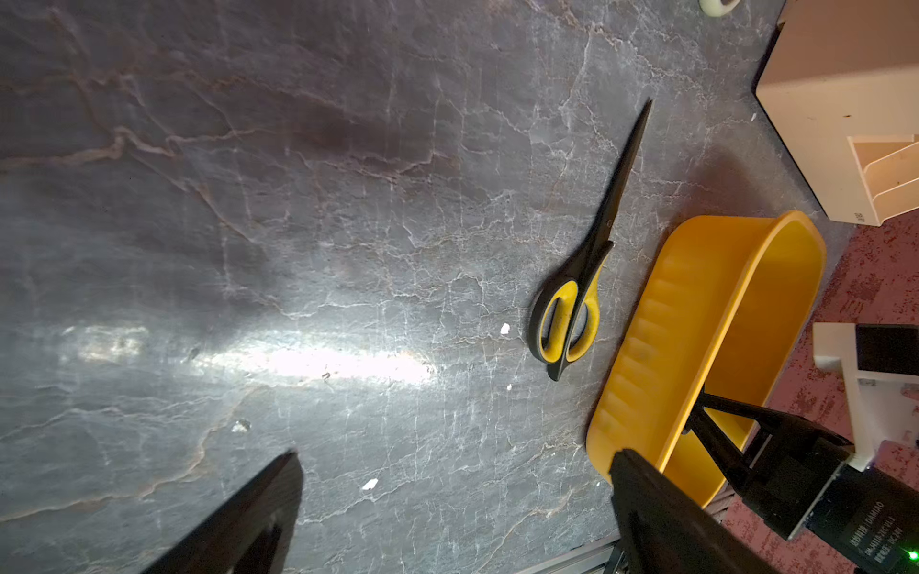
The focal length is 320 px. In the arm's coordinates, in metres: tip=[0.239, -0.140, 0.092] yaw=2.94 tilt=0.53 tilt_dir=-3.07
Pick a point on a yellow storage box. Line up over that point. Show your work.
Yellow storage box: pixel (722, 312)
Spot straight below the gripper: (375, 343)
Error right in the picture: about 0.205 m
Error up in the picture: about -0.004 m
Picture right, in the arm's axes = (cos(yaw), sin(yaw)) = (cos(2.94), sin(2.94)) = (-0.980, 0.200)
Picture up, in the arm's axes = (-sin(yaw), cos(yaw)) = (-0.200, -0.980)
Move = error right * picture right + error up * picture up = 0.205 * (-0.980, 0.200) + (-0.004) * (-0.200, -0.980) = (-0.200, 0.045) m
New position = tip + move = (0.239, -0.140) + (-0.200, 0.045) = (0.039, -0.095) m
Distance to move = sqrt((-0.200)^2 + 0.045^2) = 0.205 m
Lined up already (within 0.02 m)? 0.205 >= 0.02, so no
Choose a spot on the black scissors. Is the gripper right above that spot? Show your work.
Black scissors: pixel (569, 288)
Spot straight below the gripper: (375, 343)
Error right in the picture: about 0.123 m
Error up in the picture: about 0.010 m
Picture right, in the arm's axes = (cos(yaw), sin(yaw)) = (cos(2.94), sin(2.94)) = (-0.980, 0.200)
Picture up, in the arm's axes = (-sin(yaw), cos(yaw)) = (-0.200, -0.980)
Move = error right * picture right + error up * picture up = 0.123 * (-0.980, 0.200) + 0.010 * (-0.200, -0.980) = (-0.123, 0.015) m
New position = tip + move = (0.239, -0.140) + (-0.123, 0.015) = (0.116, -0.125) m
Distance to move = sqrt((-0.123)^2 + 0.015^2) = 0.124 m
Lined up (within 0.02 m)? 0.124 >= 0.02, so no
